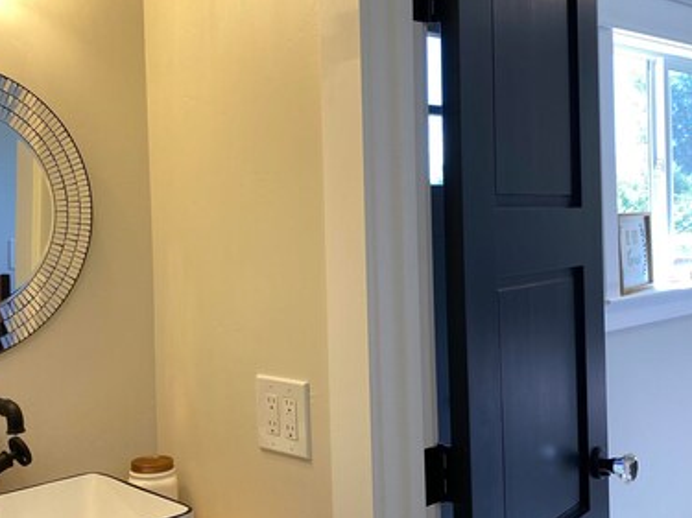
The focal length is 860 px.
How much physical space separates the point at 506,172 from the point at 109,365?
0.84 metres

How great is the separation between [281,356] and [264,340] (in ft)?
0.16

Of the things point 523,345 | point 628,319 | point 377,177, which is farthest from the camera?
point 628,319

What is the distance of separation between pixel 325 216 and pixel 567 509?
0.77m

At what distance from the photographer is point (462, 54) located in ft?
4.18

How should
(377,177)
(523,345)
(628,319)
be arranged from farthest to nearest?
(628,319) > (523,345) > (377,177)

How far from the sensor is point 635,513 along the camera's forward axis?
115 inches

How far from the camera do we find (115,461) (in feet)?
5.48

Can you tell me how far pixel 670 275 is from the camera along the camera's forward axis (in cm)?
338

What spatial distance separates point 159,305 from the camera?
1709mm

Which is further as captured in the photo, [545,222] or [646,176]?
[646,176]

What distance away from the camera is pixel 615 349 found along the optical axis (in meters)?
2.81

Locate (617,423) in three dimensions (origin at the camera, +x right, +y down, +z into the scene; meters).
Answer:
(0.87, 0.53, 2.83)

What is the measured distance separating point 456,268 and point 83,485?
78 centimetres

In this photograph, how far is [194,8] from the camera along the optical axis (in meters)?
1.55

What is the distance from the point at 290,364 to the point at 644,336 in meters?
1.91

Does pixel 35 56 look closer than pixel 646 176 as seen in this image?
Yes

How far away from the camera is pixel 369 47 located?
1.23 meters

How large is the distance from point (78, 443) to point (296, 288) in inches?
22.7

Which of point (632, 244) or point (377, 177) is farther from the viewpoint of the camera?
point (632, 244)

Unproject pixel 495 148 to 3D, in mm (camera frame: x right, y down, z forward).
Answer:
(236, -176, 1373)

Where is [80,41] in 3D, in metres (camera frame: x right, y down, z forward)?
(-0.51, -0.41, 1.60)

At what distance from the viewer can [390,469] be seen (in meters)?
1.27
